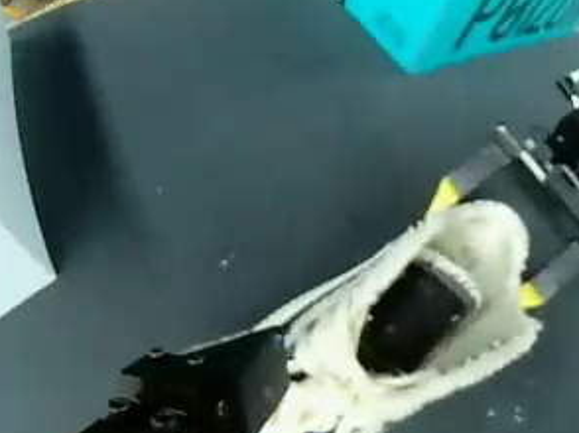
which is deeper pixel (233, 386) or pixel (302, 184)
Pixel (302, 184)
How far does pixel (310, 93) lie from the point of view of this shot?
37.6 cm
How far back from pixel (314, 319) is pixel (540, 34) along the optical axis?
26.7 cm
